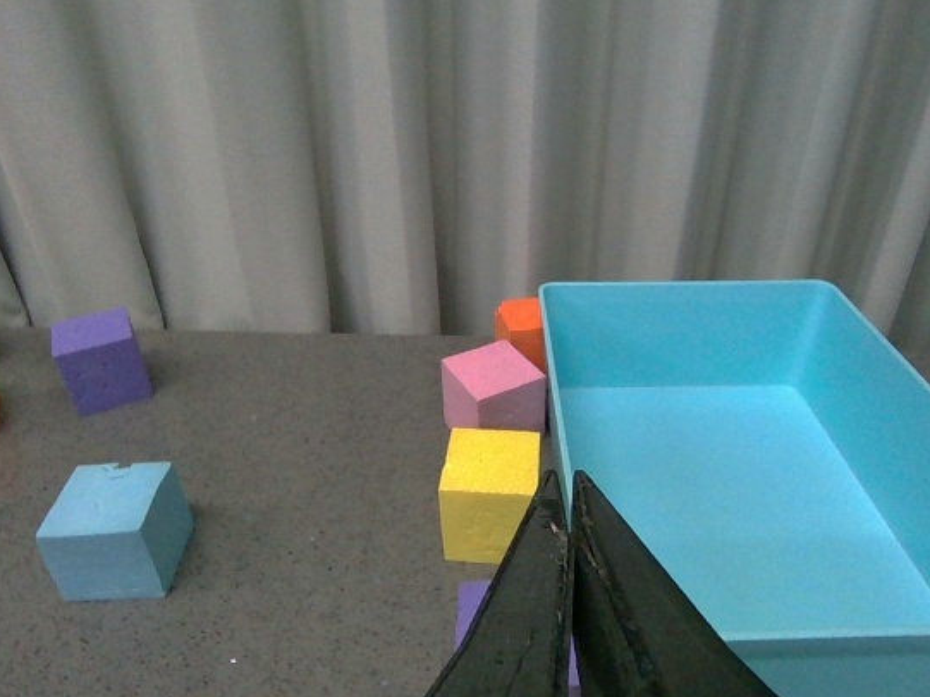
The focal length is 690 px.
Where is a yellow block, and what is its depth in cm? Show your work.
Location: (492, 465)
Opposite edges: (485, 561), (491, 431)
Size in the image = √((491 − 485)² + (561 − 431)²) = 130 px
Actual size ≈ 8.3 cm
Distance = focal length × actual size ÷ size in the image = 690 × 8.3 ÷ 130 = 44.1 cm
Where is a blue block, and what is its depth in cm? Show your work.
Location: (114, 534)
Opposite edges: (36, 535), (191, 528)
Size in the image = √((191 − 36)² + (535 − 528)²) = 155 px
Actual size ≈ 8.9 cm
Distance = focal length × actual size ÷ size in the image = 690 × 8.9 ÷ 155 = 39.6 cm
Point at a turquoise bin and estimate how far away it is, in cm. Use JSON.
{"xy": [855, 541], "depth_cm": 45.3}
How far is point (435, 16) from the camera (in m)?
0.586
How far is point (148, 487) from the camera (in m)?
0.412
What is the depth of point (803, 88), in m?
0.589
